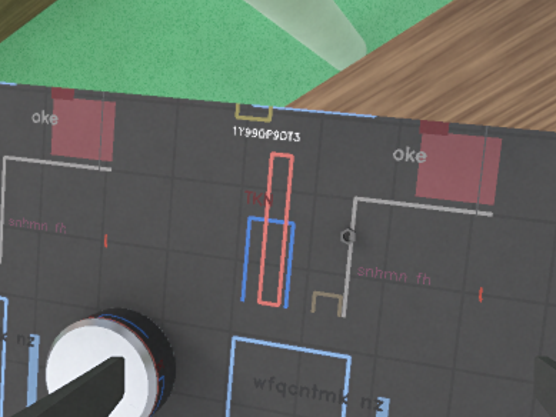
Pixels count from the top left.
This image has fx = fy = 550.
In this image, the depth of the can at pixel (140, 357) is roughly 38.6 centimeters.
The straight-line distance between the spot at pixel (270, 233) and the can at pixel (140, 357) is 11.9 centimeters.
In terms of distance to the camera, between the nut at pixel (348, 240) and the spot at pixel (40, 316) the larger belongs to the spot at pixel (40, 316).
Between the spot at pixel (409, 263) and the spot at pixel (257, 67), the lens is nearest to the spot at pixel (409, 263).
